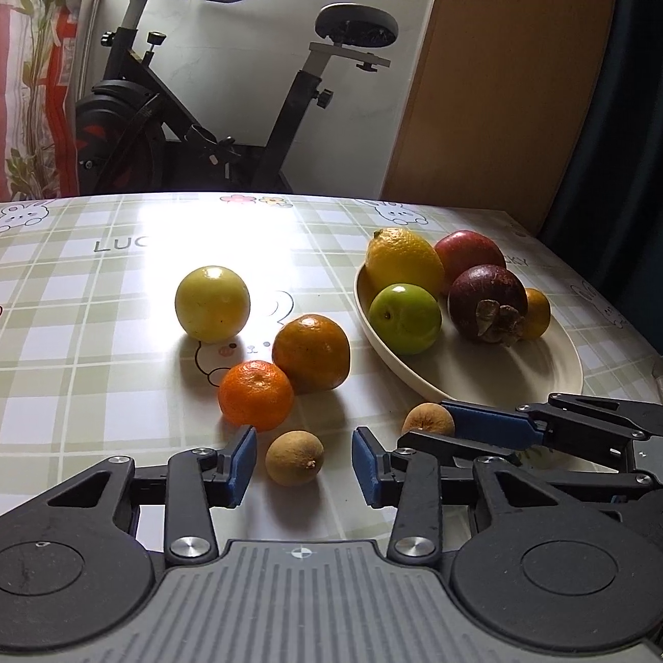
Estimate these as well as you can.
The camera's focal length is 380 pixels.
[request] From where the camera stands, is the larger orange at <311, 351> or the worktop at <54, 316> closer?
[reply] That would be the larger orange.
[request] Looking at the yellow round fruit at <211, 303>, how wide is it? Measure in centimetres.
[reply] I'd estimate 4.4 cm.
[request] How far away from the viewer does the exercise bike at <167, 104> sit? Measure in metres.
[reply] I'd say 0.865 m.
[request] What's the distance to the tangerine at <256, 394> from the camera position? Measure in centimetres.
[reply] The camera is 17.5 cm from the tangerine at <256, 394>.
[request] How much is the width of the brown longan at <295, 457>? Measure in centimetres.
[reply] That'd be about 2.6 cm.
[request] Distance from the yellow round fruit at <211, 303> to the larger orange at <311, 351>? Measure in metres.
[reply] Best guess: 0.062 m.
